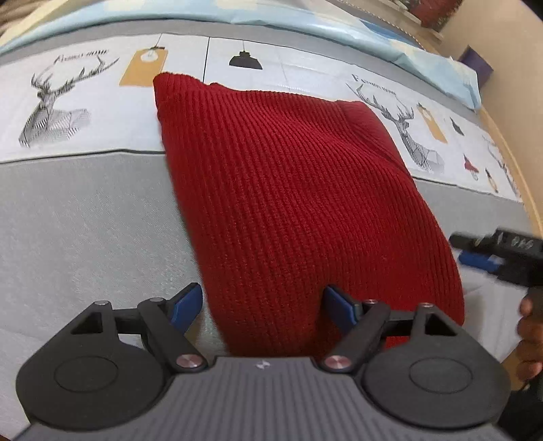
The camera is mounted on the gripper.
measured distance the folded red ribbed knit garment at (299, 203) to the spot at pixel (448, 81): 99.5 cm
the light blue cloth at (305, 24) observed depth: 50.7 cm
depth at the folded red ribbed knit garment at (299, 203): 17.2 cm
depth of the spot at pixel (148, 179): 24.4 cm
